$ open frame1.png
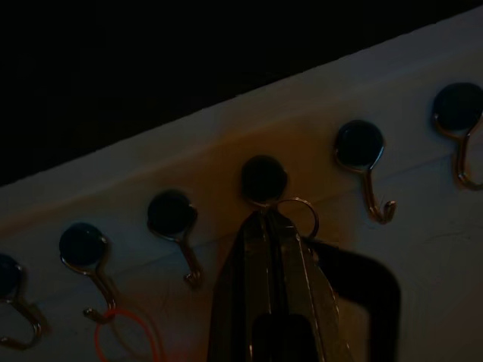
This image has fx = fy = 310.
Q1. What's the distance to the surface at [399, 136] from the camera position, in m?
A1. roughly 0.120 meters

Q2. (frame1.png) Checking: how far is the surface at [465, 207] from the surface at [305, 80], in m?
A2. roughly 0.085 meters

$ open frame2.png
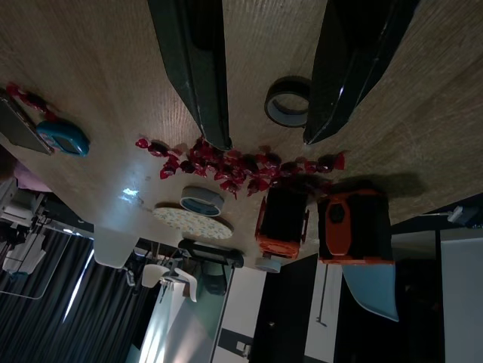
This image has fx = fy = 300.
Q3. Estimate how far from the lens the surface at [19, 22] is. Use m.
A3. roughly 0.261 meters

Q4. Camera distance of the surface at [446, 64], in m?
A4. roughly 0.204 meters

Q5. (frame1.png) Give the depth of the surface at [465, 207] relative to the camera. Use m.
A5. roughly 0.126 meters

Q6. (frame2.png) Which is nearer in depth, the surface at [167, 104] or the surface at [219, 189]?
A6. the surface at [167, 104]

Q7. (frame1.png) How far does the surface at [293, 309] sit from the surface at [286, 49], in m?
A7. roughly 0.100 meters

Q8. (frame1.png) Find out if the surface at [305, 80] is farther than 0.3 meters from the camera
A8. no

